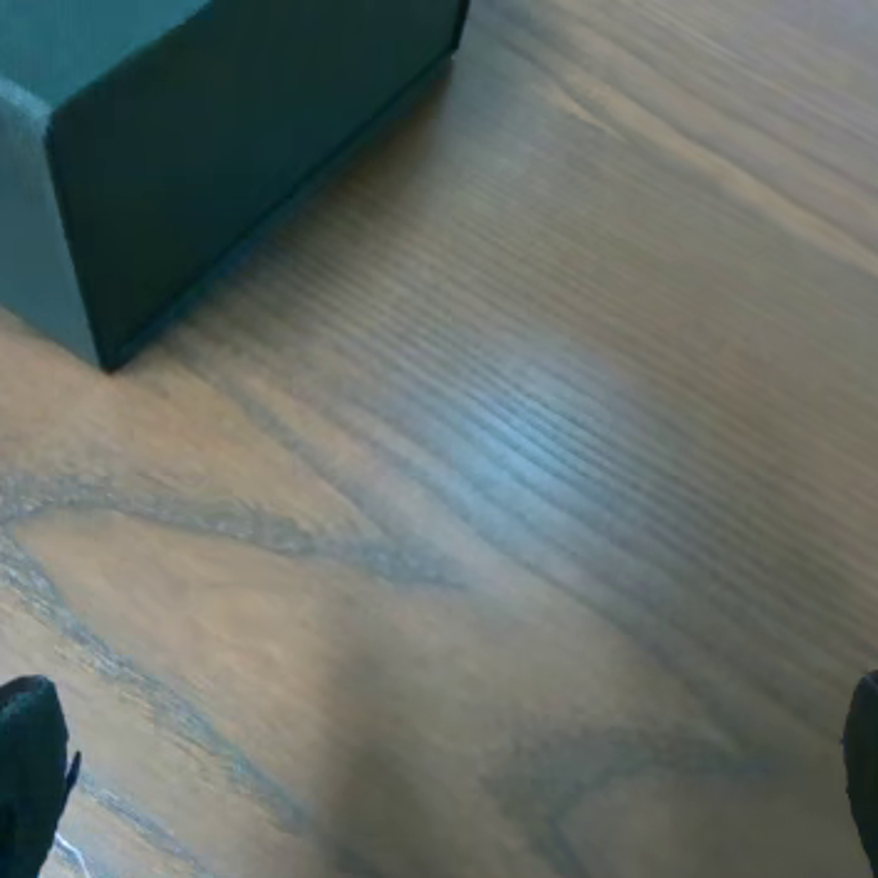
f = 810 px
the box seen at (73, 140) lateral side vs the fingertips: Left
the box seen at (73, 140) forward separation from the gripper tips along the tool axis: 0.08 m
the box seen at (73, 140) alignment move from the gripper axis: 0.07 m to the left / 0.06 m up
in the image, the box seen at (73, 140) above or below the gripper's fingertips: Above
